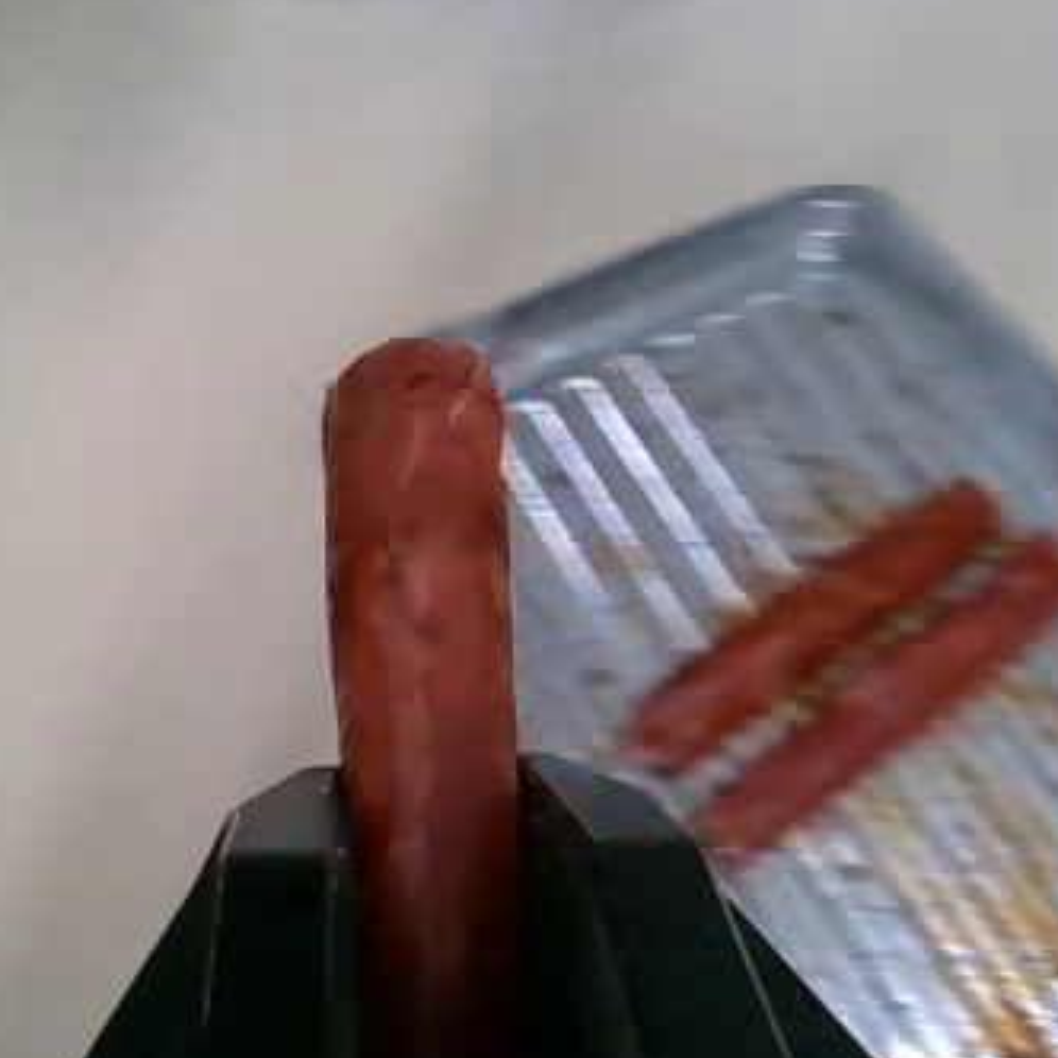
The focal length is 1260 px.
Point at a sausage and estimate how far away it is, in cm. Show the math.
Position in the image: (731, 680)
Opposite edges: (627, 757), (988, 493)
Size in the image = sqrt((988 - 627)^2 + (757 - 493)^2) = 447 px
True size: about 9.2 cm
Depth = focal length * true size / size in the image = 1260 * 9.2 / 447 = 25.9 cm
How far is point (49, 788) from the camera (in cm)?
26.3
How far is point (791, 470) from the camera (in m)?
0.27
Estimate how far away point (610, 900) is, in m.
0.07
